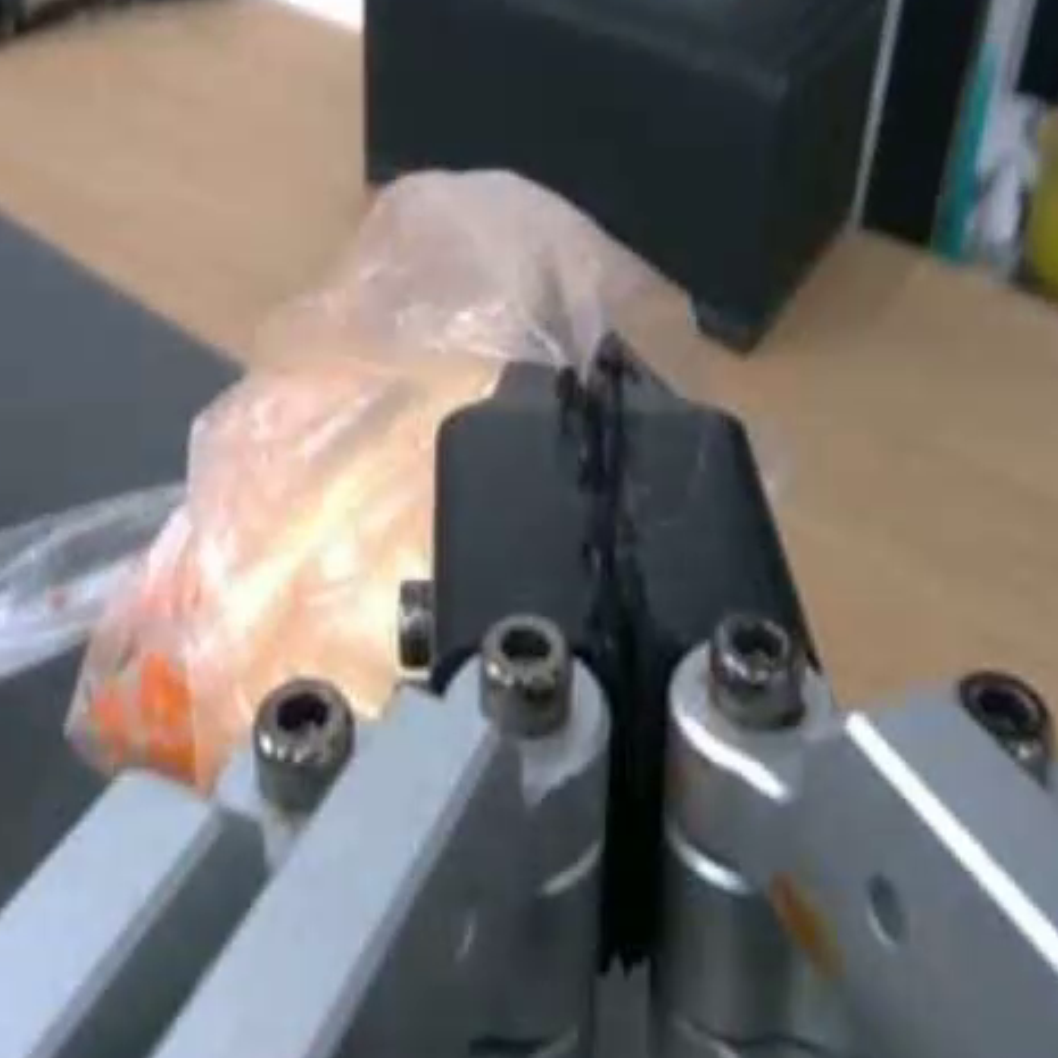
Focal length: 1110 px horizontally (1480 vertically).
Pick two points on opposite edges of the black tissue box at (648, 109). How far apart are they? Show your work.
True size ≈ 22.5 cm
Opposite edges: (366, 31), (857, 168)
Size in the image = √((857 − 366)² + (168 − 31)²) = 510 px
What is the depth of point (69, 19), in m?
0.674
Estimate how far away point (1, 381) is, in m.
0.419
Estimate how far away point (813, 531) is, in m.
0.376
